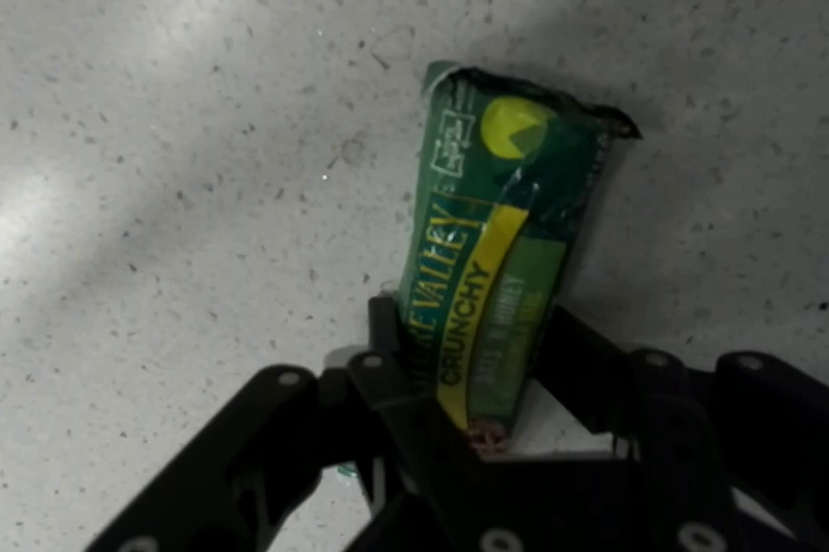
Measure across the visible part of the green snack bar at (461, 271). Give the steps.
True size ≈ 7.6 cm
Opposite edges: (417, 376), (540, 86)
Apparent size = √((540 - 417)² + (376 - 86)²) = 315 px
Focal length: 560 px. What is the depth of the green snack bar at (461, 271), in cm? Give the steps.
Distance = focal length × true size / apparent size = 560 × 7.6 / 315 = 13.5 cm
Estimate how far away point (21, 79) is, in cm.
15.8
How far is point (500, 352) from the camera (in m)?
0.141
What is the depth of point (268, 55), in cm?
14.7
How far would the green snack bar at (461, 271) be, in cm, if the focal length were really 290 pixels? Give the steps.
Distance = focal length × true size / apparent size = 290 × 7.6 / 315 = 7.0 cm
